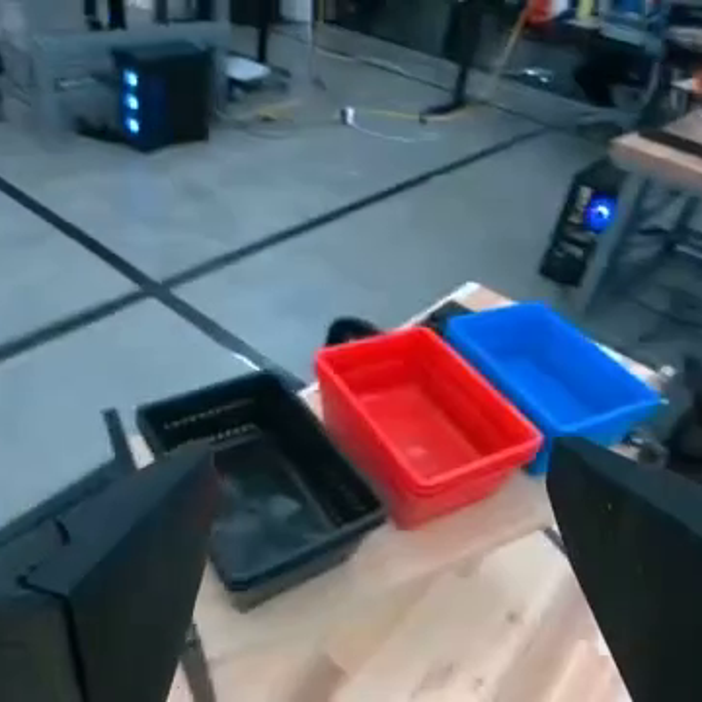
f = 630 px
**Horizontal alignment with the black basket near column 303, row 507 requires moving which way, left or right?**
Left.

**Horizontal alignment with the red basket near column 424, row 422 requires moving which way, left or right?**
Right.

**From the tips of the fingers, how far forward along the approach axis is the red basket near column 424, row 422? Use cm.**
40 centimeters.

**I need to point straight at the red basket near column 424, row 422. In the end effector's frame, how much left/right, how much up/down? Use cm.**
7 centimeters right, 18 centimeters down.

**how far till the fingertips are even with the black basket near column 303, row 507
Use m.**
0.29 meters.

